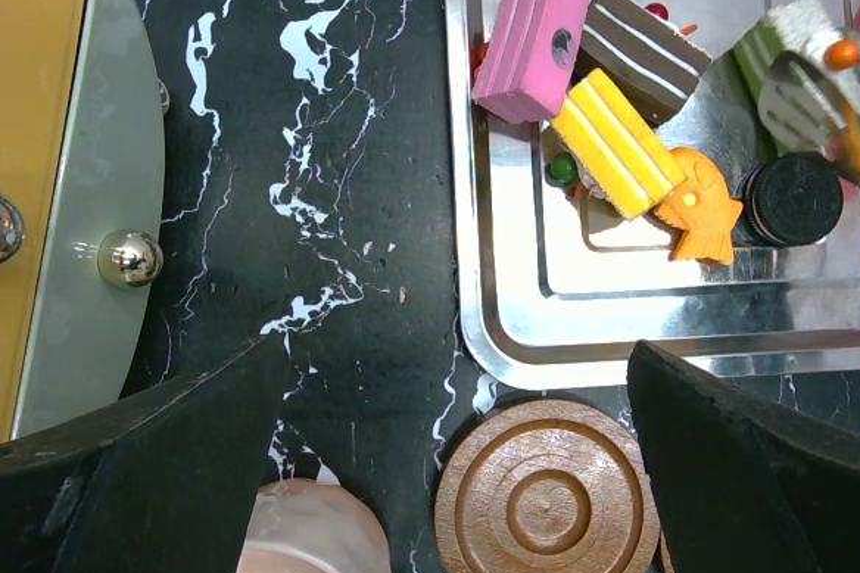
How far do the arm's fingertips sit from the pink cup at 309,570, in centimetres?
About 10.0 cm

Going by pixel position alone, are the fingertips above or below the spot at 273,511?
Above

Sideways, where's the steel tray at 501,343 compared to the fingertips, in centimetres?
2.1 cm right

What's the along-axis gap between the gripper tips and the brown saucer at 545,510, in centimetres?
About 1.2 cm

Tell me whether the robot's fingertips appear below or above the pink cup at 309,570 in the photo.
Above

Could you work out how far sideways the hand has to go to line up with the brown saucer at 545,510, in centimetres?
4.2 cm right

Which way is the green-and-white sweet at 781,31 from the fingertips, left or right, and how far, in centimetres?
14.8 cm right

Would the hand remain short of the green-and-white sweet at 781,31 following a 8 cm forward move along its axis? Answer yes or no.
Yes

